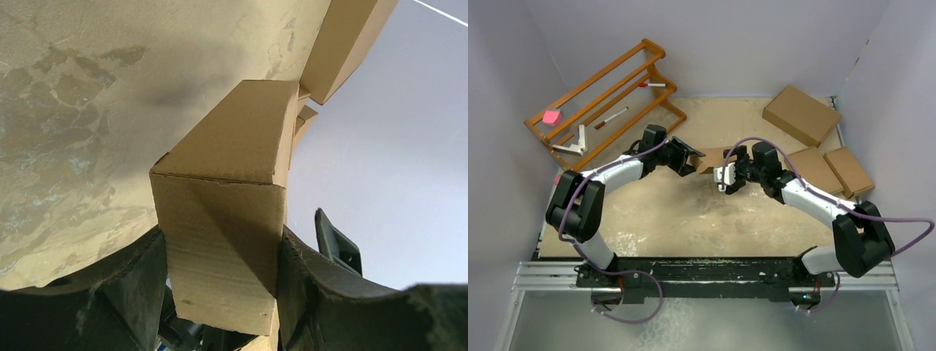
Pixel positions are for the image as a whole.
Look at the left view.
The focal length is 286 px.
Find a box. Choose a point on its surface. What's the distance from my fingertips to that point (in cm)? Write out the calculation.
Where the fingertips would meet: pixel (222, 225), depth ≈ 14.8 cm
Box: pixel (223, 220), depth ≈ 11.6 cm
Ahead = object depth − fingertip depth = 11.6 − 14.8 = -3.2 cm
Right of the fingertips ≈ 0.2 cm
Down from the fingertips ≈ -0.8 cm
Straight-line distance = √(ahead² + right² + down²) = √((-3.2)² + 0.2² + (-0.8)²) = 3.3 cm
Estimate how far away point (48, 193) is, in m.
0.205
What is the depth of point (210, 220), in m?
0.117
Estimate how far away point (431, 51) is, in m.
0.629
